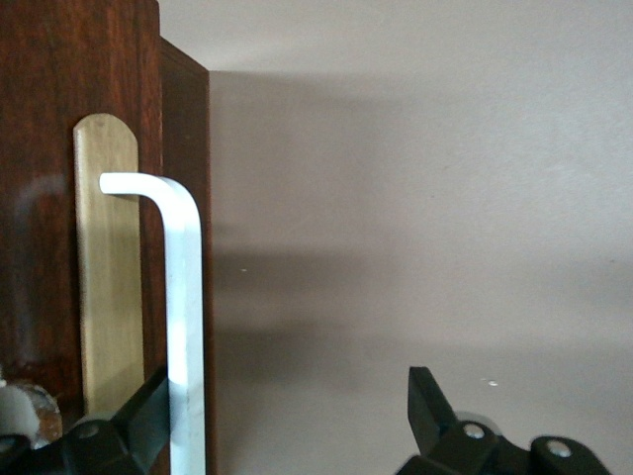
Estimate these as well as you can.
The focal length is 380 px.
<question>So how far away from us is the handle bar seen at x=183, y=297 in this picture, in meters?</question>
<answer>About 0.126 m.</answer>
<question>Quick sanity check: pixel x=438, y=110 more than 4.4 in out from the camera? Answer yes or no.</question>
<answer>Yes.</answer>
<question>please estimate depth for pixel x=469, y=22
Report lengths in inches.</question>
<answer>About 9.5 in.</answer>
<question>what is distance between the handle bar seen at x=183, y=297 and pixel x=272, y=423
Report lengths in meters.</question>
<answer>About 0.207 m.</answer>
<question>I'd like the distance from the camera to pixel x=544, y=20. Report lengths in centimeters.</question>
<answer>About 23.0 cm.</answer>
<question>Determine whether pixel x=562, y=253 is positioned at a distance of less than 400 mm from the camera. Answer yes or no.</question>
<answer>Yes.</answer>
